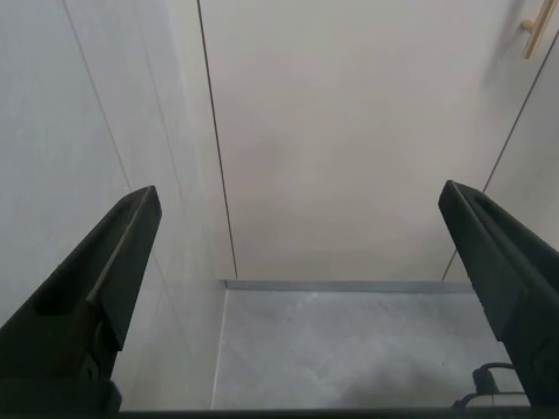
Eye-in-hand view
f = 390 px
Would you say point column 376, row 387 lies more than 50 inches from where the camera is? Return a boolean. False
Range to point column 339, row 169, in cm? 56.6 centimetres
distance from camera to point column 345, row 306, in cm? 83.9 centimetres
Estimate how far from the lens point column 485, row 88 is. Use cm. 48.3 centimetres
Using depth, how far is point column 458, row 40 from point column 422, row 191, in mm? 232 millimetres
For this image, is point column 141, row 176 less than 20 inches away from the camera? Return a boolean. True
